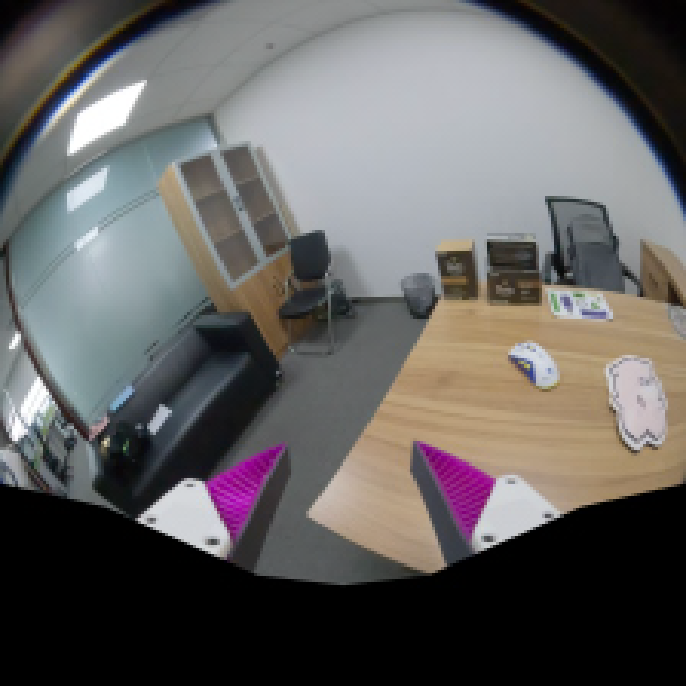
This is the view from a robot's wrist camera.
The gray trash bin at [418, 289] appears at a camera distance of 1828 mm.
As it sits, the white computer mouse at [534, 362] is 35 mm tall.
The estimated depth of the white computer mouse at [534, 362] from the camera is 389 mm.
